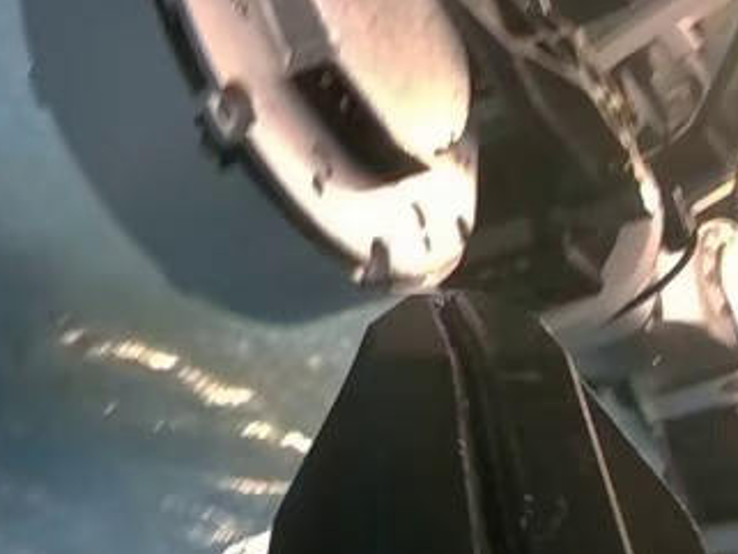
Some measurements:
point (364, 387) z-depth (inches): 3.0
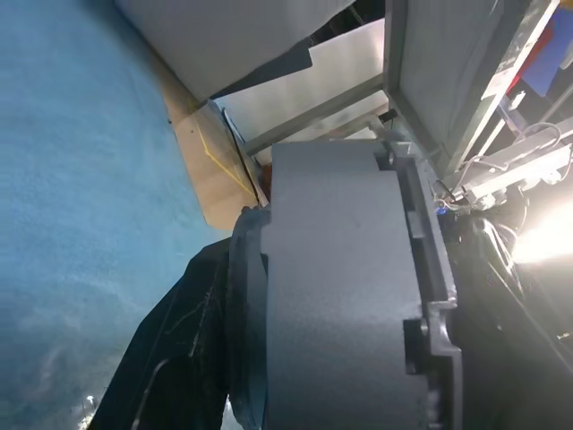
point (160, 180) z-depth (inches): 13.1
